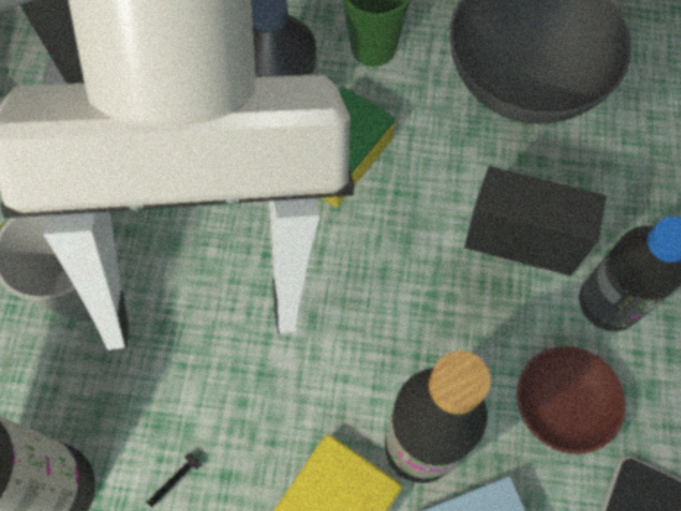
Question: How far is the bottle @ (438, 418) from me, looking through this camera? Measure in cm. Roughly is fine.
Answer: Measured from the camera, the bottle @ (438, 418) is 40 cm away.

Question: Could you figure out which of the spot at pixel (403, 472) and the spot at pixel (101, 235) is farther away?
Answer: Of the spot at pixel (403, 472) and the spot at pixel (101, 235), the one with the larger depth is the spot at pixel (403, 472).

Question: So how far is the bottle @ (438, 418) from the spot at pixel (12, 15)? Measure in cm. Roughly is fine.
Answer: The bottle @ (438, 418) and the spot at pixel (12, 15) are 63 cm apart.

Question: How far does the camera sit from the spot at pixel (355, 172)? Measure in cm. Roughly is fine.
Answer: In this image, the depth of the spot at pixel (355, 172) is roughly 65 cm.

